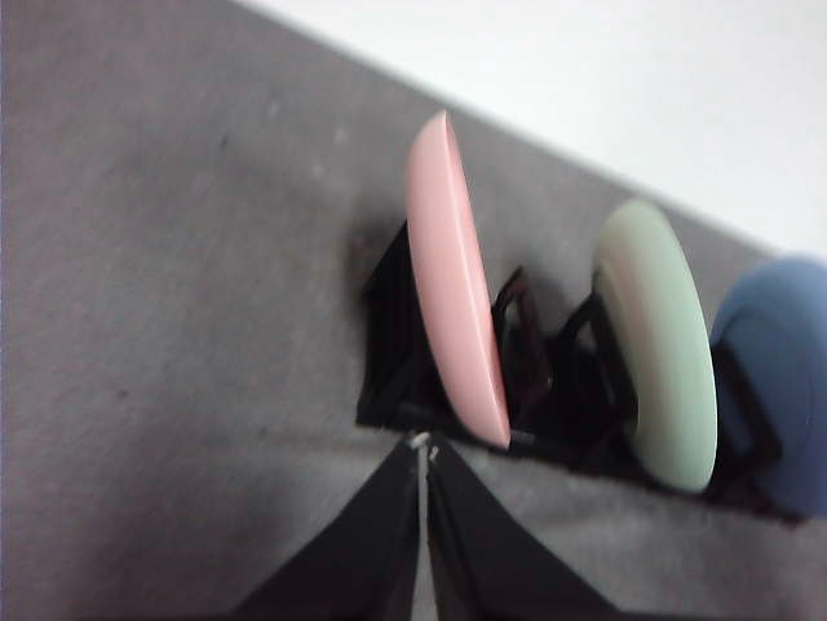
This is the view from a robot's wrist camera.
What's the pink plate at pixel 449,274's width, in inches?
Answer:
The pink plate at pixel 449,274: about 1.3 inches.
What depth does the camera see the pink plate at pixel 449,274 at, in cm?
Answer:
Depth: 26.2 centimeters.
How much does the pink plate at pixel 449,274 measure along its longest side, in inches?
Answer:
It's about 6.3 inches long.
